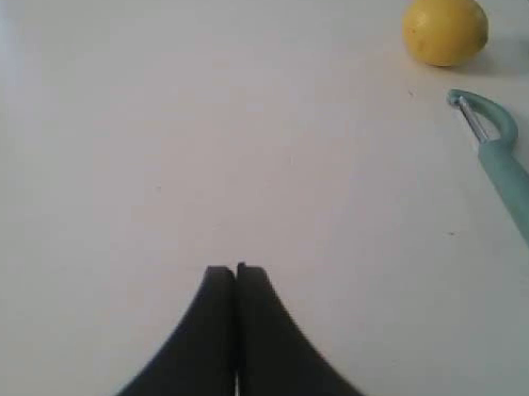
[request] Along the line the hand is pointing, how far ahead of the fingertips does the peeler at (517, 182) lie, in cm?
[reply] 18.0 centimetres
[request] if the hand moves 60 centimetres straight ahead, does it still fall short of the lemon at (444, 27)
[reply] nope
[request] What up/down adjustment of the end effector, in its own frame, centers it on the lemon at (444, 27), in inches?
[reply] 1.2 inches up
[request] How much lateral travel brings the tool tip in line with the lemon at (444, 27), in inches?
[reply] 6.2 inches to the right
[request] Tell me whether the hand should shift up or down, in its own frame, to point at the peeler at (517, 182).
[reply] down
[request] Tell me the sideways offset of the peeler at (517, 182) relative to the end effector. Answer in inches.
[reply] 6.5 inches to the right
